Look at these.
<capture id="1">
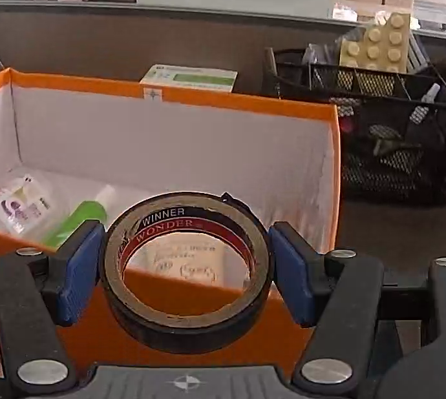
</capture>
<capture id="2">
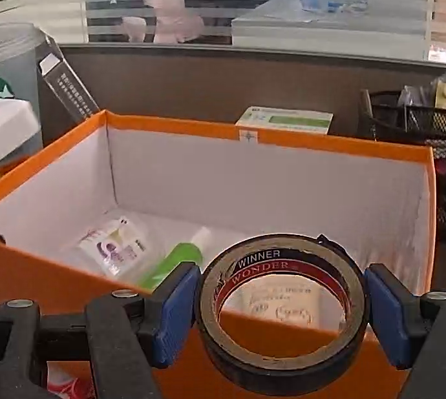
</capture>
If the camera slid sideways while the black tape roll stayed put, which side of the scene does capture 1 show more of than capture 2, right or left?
Right
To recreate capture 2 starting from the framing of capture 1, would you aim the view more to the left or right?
Left
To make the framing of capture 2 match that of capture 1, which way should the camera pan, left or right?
Right
